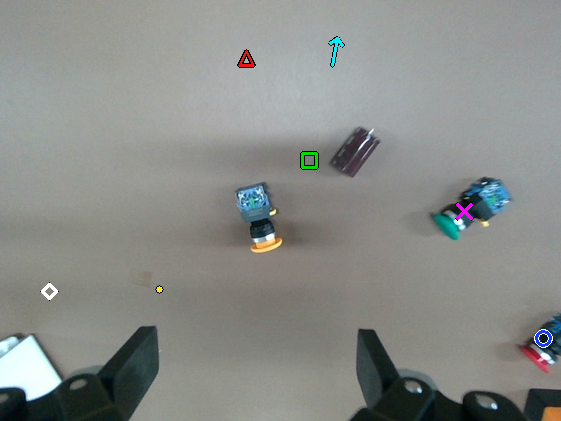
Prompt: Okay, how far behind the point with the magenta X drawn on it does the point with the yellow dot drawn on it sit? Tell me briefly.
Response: Around 6.6 cm deeper.

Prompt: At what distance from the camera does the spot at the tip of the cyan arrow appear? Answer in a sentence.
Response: It's roughly 36.6 cm from the lens.

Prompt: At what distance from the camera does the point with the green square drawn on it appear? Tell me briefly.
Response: 40.3 cm.

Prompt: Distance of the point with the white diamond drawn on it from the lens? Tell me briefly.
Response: Estimated at 46.2 cm.

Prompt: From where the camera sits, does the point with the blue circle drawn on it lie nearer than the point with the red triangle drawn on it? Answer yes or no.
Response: no

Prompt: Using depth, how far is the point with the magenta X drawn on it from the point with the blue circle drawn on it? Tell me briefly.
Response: Approximately 21.9 cm.

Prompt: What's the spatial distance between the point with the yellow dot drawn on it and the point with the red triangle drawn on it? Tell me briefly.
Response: approx 31.3 cm

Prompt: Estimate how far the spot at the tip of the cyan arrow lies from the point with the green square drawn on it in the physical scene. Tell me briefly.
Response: Estimated: 13.6 cm.

